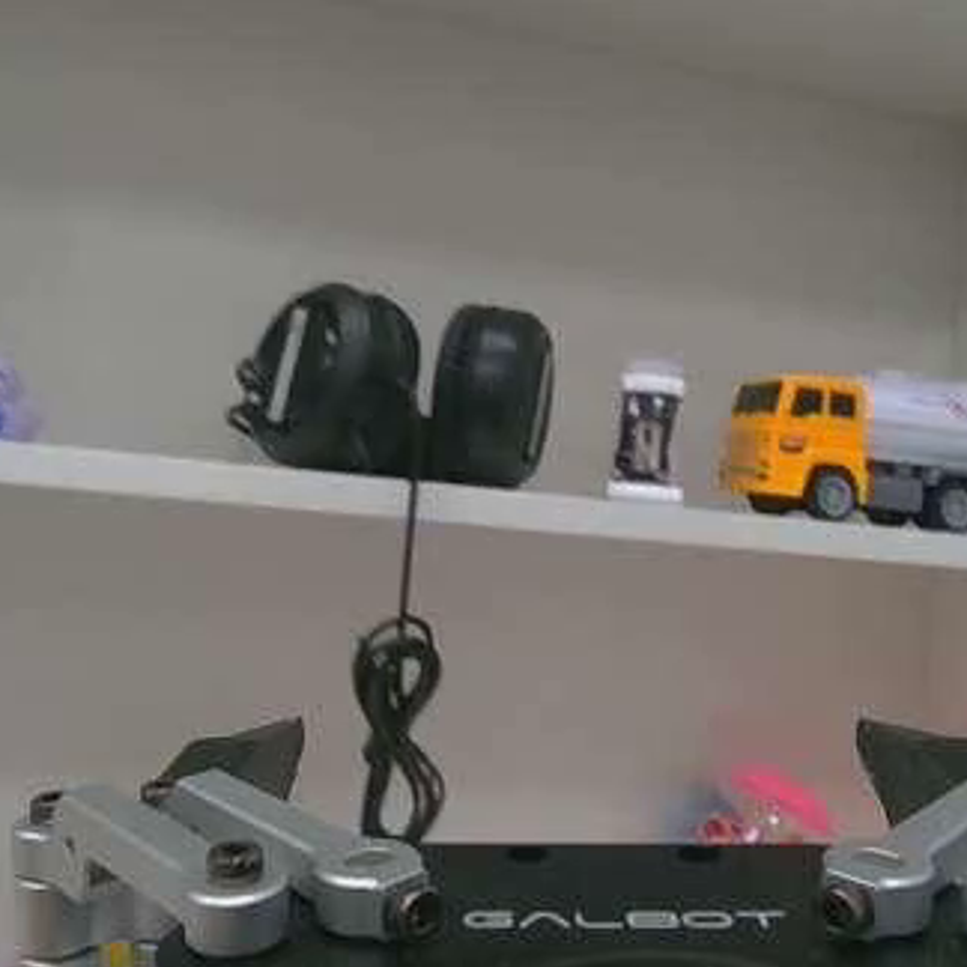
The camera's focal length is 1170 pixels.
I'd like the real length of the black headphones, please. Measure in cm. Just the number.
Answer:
16.8
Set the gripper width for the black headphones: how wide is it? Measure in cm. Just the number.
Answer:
8.4
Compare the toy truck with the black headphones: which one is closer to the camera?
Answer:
black headphones
